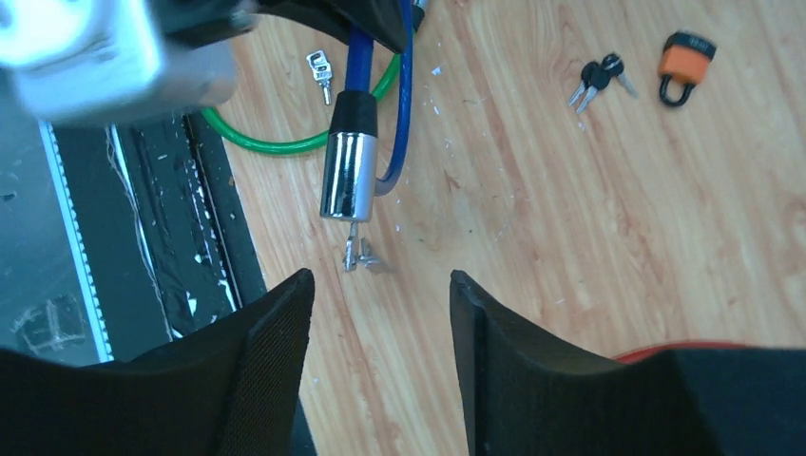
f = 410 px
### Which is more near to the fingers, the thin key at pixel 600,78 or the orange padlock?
thin key

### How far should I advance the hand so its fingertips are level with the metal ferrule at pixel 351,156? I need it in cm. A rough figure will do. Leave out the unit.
6

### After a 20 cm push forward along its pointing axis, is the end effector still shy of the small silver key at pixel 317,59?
Yes.

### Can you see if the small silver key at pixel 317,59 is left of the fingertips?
Yes.

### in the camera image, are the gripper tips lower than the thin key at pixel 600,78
Yes.

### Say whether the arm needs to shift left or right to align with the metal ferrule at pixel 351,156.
left

